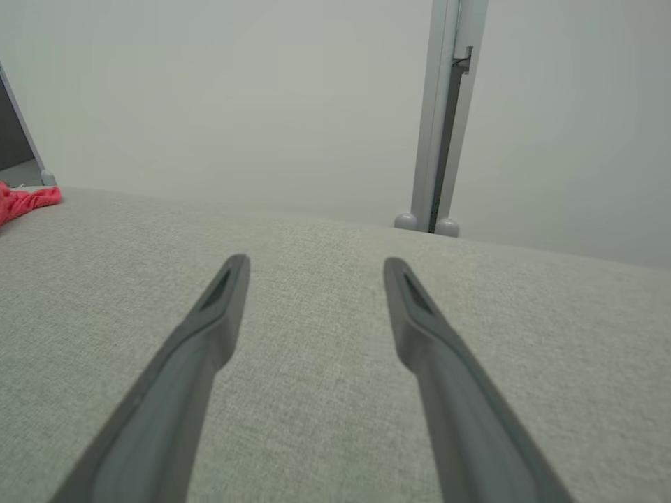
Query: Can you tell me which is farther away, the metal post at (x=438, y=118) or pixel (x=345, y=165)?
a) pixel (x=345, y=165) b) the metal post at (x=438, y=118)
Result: a)
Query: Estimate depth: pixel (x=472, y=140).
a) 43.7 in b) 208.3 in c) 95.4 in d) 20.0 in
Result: d)
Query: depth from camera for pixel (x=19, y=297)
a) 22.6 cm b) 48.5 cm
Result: a)
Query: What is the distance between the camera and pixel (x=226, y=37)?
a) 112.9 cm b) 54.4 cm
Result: b)
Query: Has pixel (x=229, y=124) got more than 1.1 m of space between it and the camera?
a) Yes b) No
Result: b)
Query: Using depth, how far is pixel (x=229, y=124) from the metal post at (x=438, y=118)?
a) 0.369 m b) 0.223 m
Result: a)
